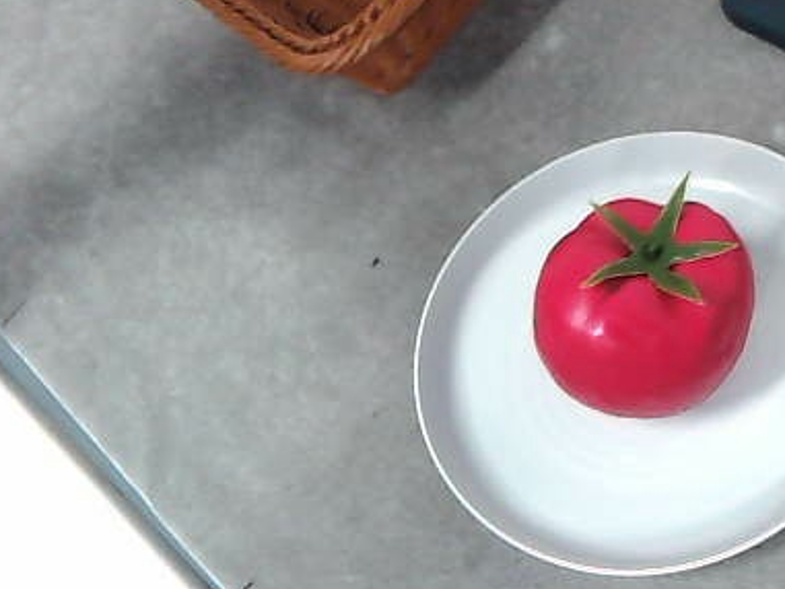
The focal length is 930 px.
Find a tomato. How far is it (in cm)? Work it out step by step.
Position in the image: (643, 293)
Endpoints: (564, 388), (728, 224)
Apparent span = √((728 - 564)² + (388 - 224)²) = 232 px
Real span ≈ 8.3 cm
Distance = focal length · real span / apparent span = 930 · 8.3 / 232 = 33.3 cm
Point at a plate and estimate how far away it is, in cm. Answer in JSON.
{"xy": [594, 493], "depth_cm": 35.9}
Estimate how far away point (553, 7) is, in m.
0.455
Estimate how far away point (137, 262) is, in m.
0.484
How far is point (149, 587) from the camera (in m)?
0.409
